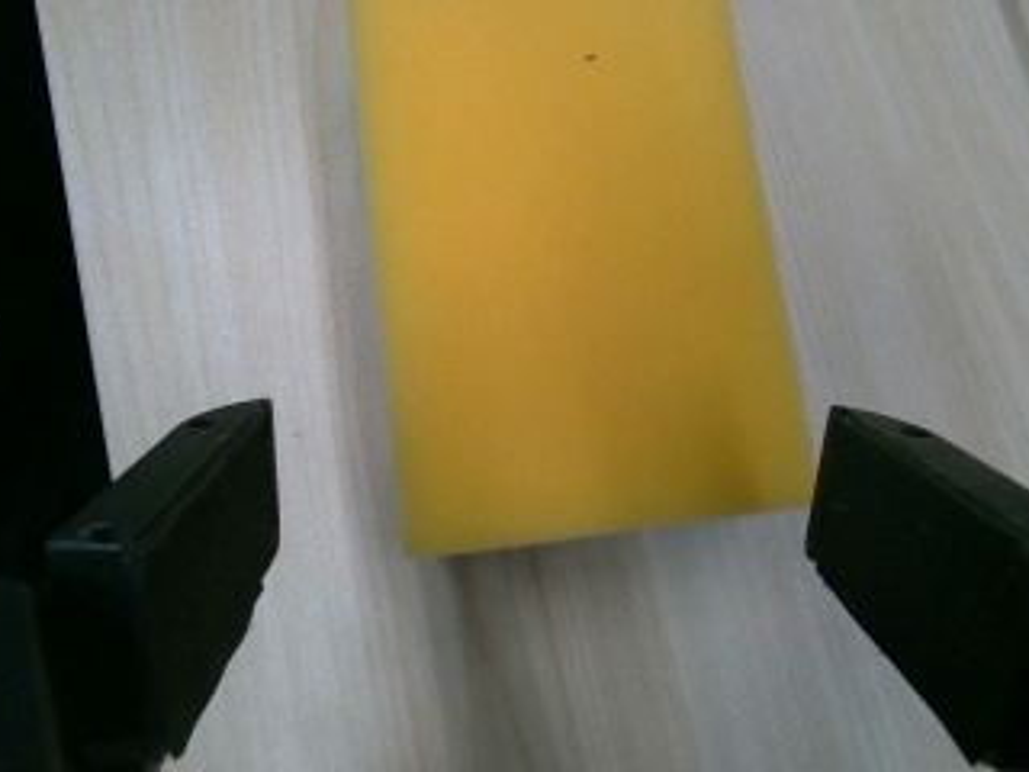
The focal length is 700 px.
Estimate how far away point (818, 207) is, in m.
0.157
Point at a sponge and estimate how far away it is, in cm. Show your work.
Location: (567, 255)
Edge pixels: (382, 280), (766, 237)
Size in the image = √((766 - 382)² + (280 - 237)²) = 386 px
True size ≈ 6.6 cm
Depth = focal length · true size / size in the image = 700 · 6.6 / 386 = 12.0 cm
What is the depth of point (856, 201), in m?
0.157
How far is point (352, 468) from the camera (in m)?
0.150
